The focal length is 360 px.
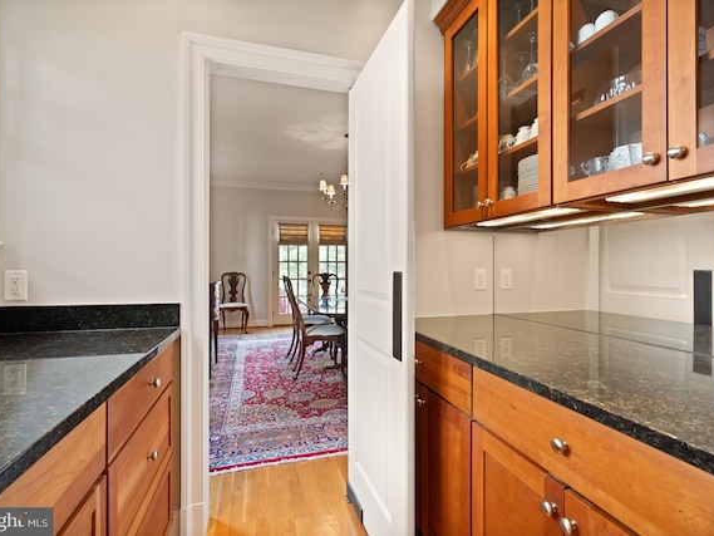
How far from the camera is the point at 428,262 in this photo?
1755mm

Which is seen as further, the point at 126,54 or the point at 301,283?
the point at 301,283

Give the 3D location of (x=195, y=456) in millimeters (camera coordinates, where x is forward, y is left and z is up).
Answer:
(1611, 711, -830)

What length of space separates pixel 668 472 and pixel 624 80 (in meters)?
0.99

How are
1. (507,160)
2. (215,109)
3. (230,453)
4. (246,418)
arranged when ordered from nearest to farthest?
(507,160), (230,453), (246,418), (215,109)

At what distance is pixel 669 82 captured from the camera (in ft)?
2.76

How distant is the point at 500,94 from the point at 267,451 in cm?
230

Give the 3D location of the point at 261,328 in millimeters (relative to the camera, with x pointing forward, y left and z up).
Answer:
(6501, 1695, -1078)

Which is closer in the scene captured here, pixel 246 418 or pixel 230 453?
pixel 230 453

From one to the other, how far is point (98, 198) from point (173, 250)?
349 mm

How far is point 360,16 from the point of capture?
180 centimetres

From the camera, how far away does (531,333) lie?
4.40ft

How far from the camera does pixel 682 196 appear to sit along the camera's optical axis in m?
1.01

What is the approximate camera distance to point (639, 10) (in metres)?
0.93

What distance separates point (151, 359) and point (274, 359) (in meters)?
3.25

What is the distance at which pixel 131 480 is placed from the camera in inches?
39.3

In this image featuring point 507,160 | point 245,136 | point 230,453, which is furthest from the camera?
point 245,136

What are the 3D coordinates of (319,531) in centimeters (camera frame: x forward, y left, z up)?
(160, 16, -116)

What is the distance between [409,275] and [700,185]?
0.78 meters

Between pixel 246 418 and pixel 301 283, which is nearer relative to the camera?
pixel 246 418

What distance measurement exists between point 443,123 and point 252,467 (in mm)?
2148

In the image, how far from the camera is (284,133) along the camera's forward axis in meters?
4.09

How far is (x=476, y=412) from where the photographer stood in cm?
104
